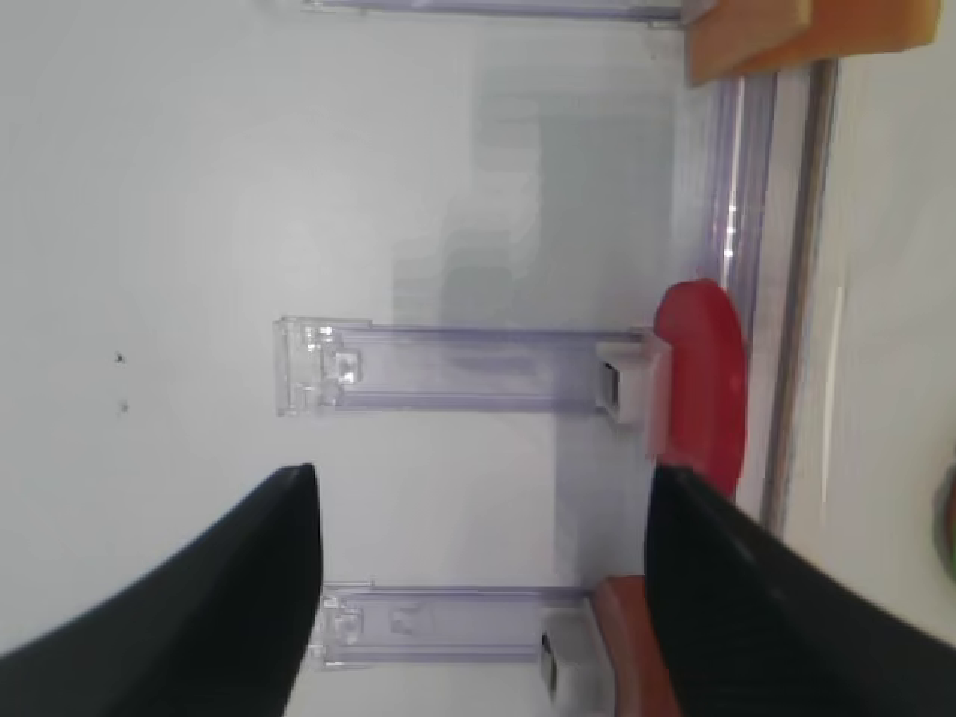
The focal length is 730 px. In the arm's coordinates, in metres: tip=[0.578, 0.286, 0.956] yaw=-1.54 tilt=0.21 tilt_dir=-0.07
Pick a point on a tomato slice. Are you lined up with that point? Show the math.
Tomato slice: pixel (705, 383)
Going straight down, the gripper lands at: (468, 323)
Error right in the picture ≈ 0.073 m
Error up in the picture ≈ -0.009 m
Picture right, in the arm's axes = (cos(yaw), sin(yaw)) = (cos(-1.54), sin(-1.54)) = (0.031, -1.000)
Picture up, in the arm's axes = (-sin(yaw), cos(yaw)) = (1.000, 0.031)
Move = error right × picture right + error up × picture up = 0.073 × (0.031, -1.000) + (-0.009) × (1.000, 0.031) = (-0.007, -0.073) m
Goal = tip + move = (0.578, 0.286) + (-0.007, -0.073) = (0.571, 0.213) m
Length of the move = √((-0.007)² + (-0.073)²) = 0.073 m
Lined up (within 0.02 m)? 0.073 ≥ 0.02, so no
